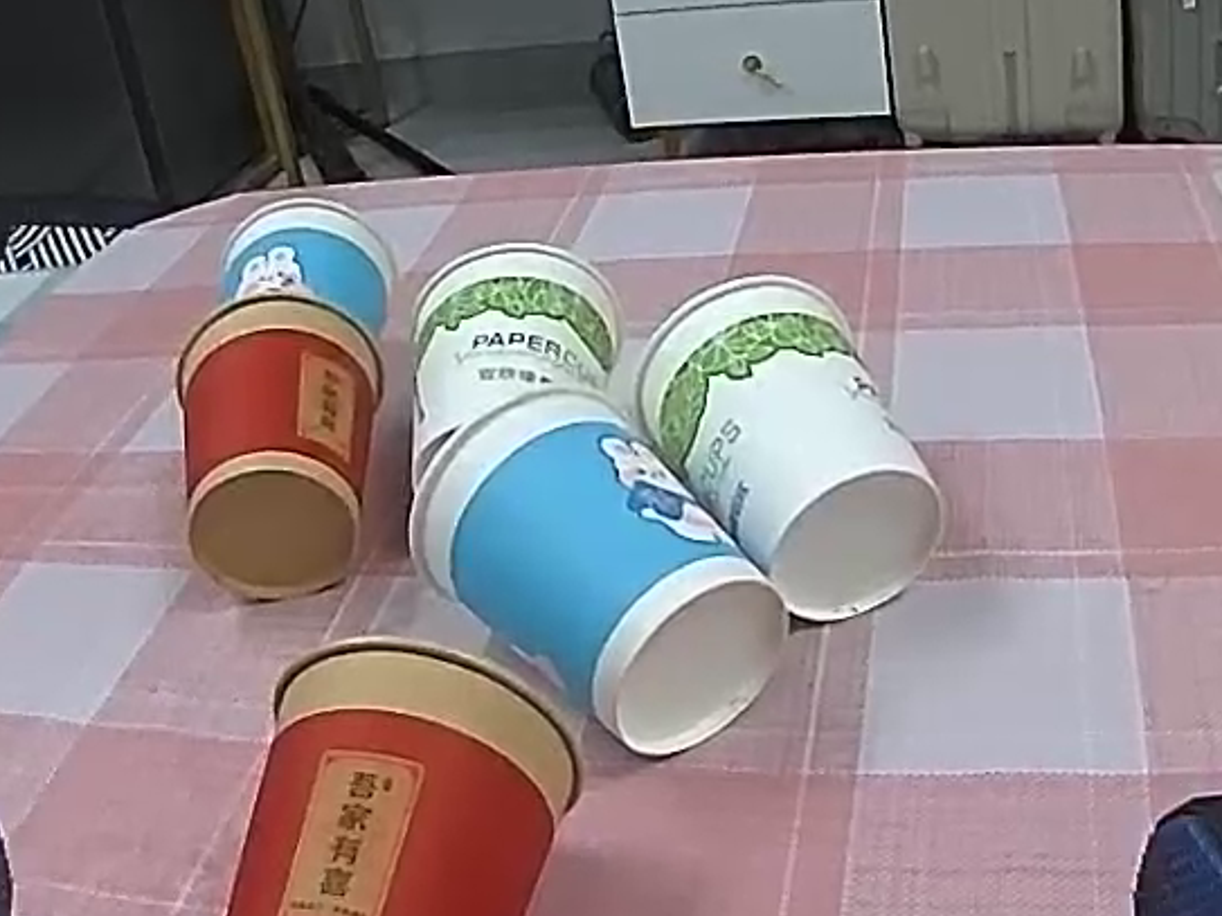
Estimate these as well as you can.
<question>Relative to the red cup at <277, 383>, is the white-and-green cup at <752, 392> on the left or the right in the image?</question>
<answer>right</answer>
<question>width of the red cup at <277, 383> less than 30 mm?</question>
<answer>no</answer>
